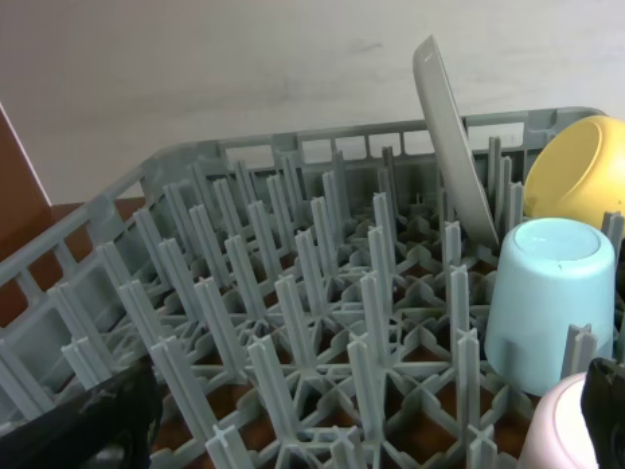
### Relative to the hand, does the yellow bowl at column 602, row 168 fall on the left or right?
right

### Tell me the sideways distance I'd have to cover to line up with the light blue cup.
right: 9.2 cm

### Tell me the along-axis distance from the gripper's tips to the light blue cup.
around 11.5 cm

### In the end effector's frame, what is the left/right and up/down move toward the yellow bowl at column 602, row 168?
right: 16.3 cm / down: 2.5 cm

